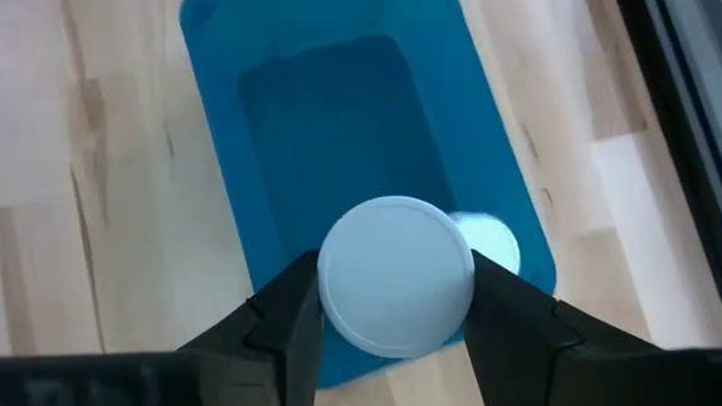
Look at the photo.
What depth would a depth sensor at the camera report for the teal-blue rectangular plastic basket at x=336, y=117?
The teal-blue rectangular plastic basket at x=336, y=117 has a depth from the camera of 9.8 in.
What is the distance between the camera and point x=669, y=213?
The camera sees point x=669, y=213 at a depth of 10.2 in.
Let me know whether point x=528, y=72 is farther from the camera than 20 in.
no
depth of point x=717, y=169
Relative to the camera, point x=717, y=169 sits at a depth of 10.0 in.
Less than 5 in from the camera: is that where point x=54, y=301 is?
no
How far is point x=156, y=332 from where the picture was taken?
The depth at point x=156, y=332 is 8.7 in.
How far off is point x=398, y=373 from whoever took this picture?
The range from the camera to point x=398, y=373 is 9.1 in.
